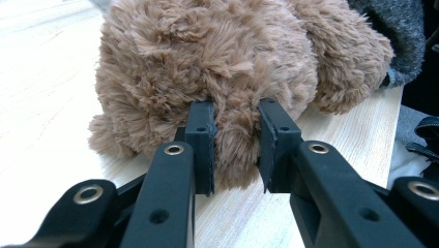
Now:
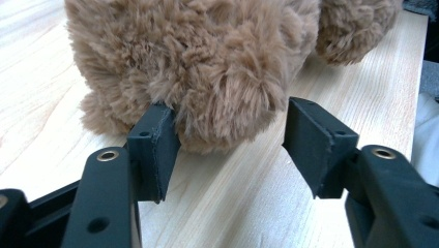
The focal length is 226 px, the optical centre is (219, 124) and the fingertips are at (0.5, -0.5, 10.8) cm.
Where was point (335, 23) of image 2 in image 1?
[332, 80]
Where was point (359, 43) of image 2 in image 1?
[350, 99]
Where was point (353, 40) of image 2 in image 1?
[345, 96]
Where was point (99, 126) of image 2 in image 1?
[104, 148]
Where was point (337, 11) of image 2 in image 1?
[334, 70]
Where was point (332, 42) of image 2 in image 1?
[327, 95]
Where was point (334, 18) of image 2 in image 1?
[331, 75]
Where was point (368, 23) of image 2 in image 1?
[358, 84]
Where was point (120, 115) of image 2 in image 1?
[136, 144]
